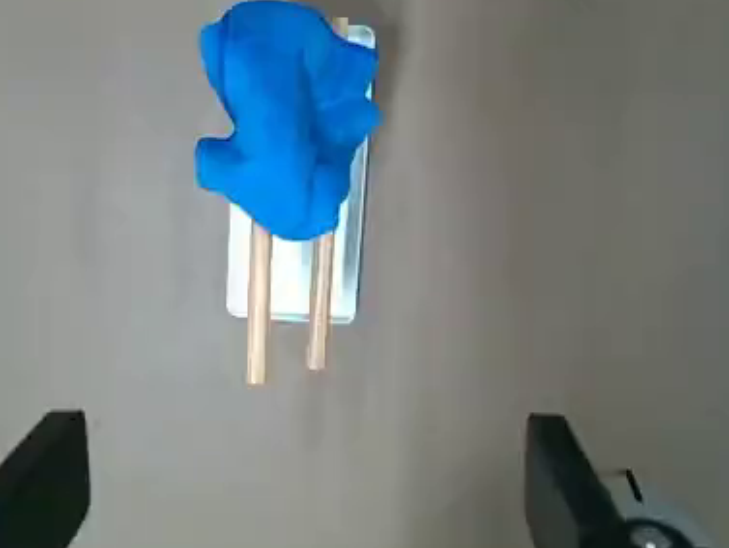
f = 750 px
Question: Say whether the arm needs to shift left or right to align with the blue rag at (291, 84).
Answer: Left, that's it.

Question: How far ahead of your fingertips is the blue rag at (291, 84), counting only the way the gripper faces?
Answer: The blue rag at (291, 84): 0.281 m.

